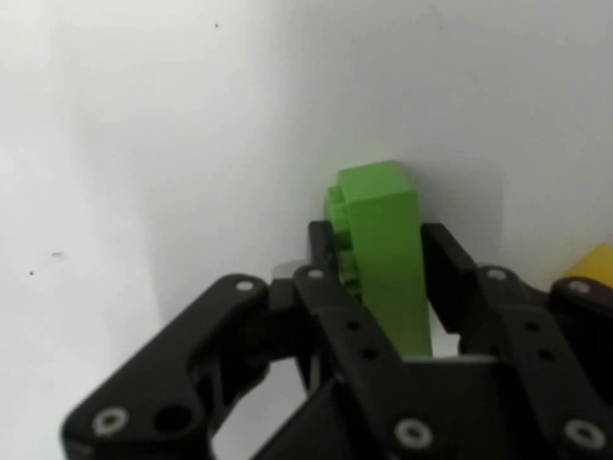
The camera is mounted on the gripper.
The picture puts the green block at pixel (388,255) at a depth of 5.3 inches.
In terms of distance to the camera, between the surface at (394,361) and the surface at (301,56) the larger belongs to the surface at (301,56).
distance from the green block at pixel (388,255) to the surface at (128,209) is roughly 3.6 inches
